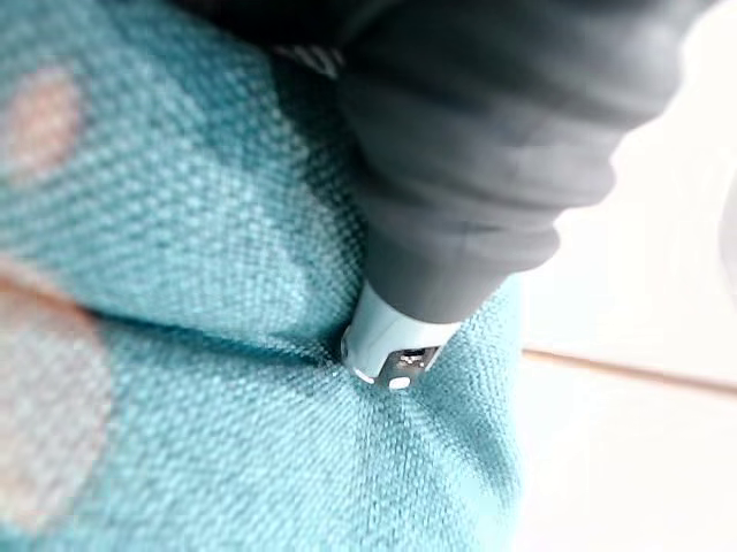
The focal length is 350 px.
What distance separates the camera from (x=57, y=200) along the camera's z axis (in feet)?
0.211

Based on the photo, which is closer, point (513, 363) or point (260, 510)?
point (260, 510)

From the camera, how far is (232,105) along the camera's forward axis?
70 mm

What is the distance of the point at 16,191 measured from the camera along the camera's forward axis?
6.2cm

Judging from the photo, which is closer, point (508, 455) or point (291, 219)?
point (291, 219)

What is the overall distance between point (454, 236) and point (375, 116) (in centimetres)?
2.8

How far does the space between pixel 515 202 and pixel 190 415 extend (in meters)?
0.086

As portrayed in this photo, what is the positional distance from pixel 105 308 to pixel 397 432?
8.4 cm

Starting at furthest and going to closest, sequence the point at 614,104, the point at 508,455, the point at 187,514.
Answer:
the point at 508,455
the point at 187,514
the point at 614,104

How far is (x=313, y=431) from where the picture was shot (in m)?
0.099

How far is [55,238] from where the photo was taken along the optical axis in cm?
6.6

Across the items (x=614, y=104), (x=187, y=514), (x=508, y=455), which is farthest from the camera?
(x=508, y=455)

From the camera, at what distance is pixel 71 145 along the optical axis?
0.062 m

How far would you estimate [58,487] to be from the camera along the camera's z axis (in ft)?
0.220

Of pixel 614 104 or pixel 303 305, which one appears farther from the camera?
pixel 303 305

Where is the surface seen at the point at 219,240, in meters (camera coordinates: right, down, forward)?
(-0.034, -0.010, 0.076)

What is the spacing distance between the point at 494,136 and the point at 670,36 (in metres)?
0.023

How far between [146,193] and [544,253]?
0.083m

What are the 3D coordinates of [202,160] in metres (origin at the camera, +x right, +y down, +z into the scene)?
(-0.035, -0.025, 0.070)

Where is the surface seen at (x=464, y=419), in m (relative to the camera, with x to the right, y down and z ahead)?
(0.028, 0.042, 0.108)

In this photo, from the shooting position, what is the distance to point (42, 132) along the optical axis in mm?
60

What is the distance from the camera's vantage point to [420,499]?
0.105m
